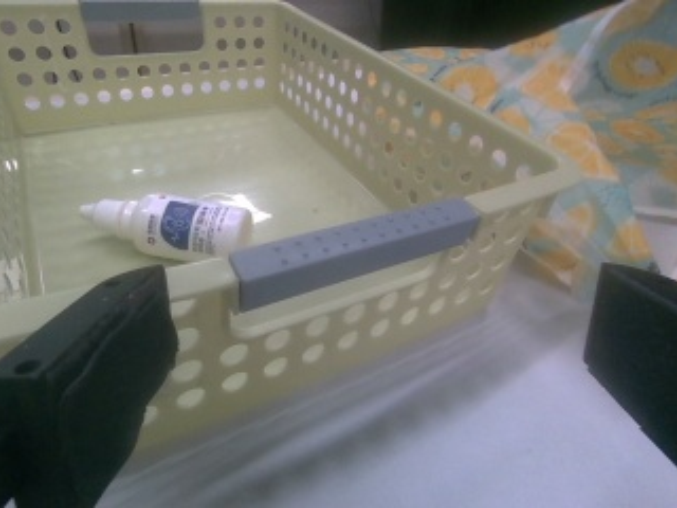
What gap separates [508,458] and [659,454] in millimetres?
62

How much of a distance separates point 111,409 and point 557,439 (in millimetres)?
174

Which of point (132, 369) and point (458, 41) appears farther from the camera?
point (458, 41)

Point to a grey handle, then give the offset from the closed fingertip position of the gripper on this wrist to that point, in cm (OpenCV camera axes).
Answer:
(352, 252), offset (-0.5, -0.8, 1.2)

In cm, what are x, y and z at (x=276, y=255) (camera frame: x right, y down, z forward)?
(-1.6, 0.0, 11.9)

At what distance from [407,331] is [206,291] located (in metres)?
0.111

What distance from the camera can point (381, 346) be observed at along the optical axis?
195mm

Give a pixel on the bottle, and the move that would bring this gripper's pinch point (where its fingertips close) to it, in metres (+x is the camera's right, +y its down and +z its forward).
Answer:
[172, 225], offset (-0.087, -0.021, 0.102)

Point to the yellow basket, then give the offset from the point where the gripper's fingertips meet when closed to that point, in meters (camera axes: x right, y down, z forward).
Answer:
(331,318), offset (-0.011, 0.015, 0.048)

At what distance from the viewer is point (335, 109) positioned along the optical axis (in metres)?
0.317

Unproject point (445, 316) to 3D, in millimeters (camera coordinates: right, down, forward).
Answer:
(48, 28, 207)

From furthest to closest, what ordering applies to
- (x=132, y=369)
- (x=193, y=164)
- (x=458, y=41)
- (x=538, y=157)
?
(x=458, y=41), (x=193, y=164), (x=538, y=157), (x=132, y=369)

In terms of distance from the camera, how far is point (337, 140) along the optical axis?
32.3 centimetres

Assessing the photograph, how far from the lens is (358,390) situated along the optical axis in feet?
0.626

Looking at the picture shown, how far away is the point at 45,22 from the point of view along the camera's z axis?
289mm

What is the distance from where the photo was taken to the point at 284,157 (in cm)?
32.9

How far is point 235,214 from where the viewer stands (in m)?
0.219

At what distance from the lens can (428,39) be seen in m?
1.645

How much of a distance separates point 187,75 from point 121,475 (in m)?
0.292

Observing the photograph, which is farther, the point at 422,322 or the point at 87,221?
the point at 87,221
